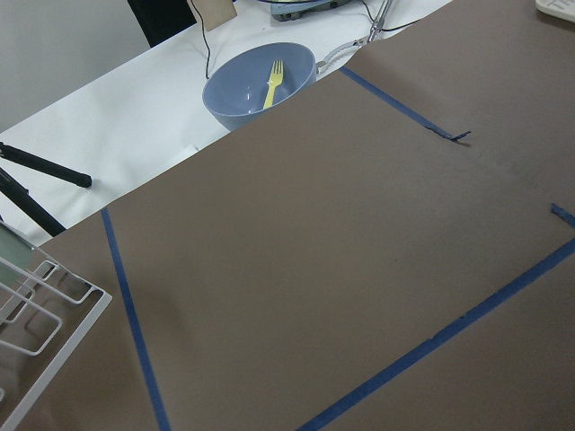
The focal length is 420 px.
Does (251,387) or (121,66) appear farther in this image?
(121,66)

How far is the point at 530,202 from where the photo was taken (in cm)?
38.9

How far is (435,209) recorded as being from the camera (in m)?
0.416

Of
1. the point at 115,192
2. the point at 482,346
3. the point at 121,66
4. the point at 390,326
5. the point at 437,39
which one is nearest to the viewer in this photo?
the point at 482,346

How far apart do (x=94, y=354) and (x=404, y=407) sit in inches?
12.28

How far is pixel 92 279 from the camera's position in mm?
500

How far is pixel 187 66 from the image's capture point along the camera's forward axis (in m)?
0.986

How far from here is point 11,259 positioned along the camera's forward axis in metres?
0.425

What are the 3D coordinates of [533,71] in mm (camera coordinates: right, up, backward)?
(289, 173, -491)

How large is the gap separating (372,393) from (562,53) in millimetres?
455

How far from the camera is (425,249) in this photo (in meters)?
0.392

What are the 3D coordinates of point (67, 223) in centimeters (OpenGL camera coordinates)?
(-39.8, -0.9, -75.5)

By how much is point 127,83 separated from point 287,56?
0.502 m

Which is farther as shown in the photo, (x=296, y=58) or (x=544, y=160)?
(x=296, y=58)

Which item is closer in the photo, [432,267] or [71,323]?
[432,267]

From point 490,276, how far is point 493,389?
0.311 feet

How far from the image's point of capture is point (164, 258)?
0.486 meters

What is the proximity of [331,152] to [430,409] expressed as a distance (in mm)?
304

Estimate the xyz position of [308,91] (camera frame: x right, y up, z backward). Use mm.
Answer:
(30, 183, -601)

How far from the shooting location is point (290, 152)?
53.2 centimetres

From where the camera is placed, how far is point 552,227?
36.8 centimetres

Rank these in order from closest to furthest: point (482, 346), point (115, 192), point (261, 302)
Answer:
point (482, 346) < point (261, 302) < point (115, 192)

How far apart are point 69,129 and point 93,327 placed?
679 mm
